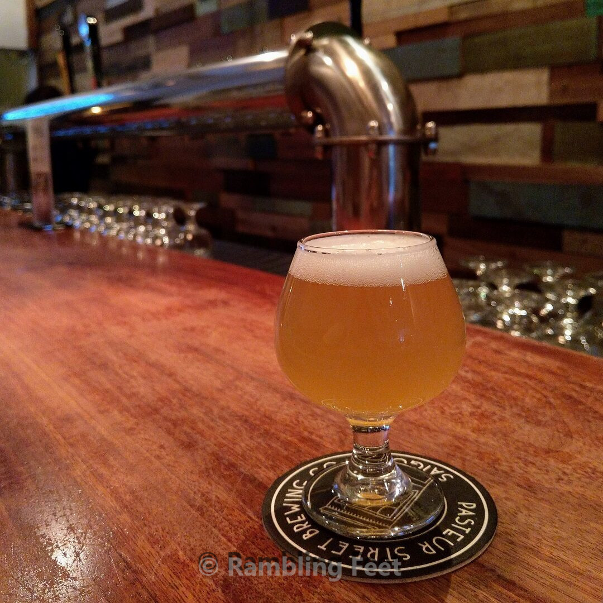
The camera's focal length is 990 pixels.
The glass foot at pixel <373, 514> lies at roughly 44.8cm from the camera.
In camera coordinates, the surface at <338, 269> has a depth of 43.9cm.
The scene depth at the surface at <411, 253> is 44.1cm.
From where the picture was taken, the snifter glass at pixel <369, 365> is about 43.5cm away.
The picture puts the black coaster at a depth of 43.0cm.
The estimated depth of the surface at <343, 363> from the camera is 43.7cm.
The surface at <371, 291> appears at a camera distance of 43.6cm.
